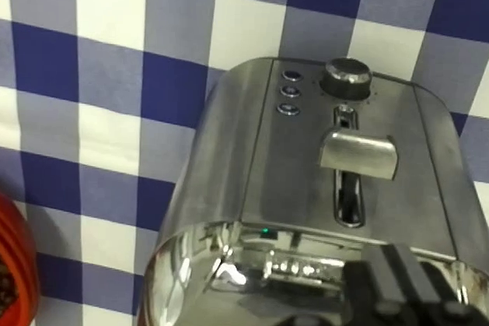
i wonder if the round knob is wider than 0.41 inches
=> yes
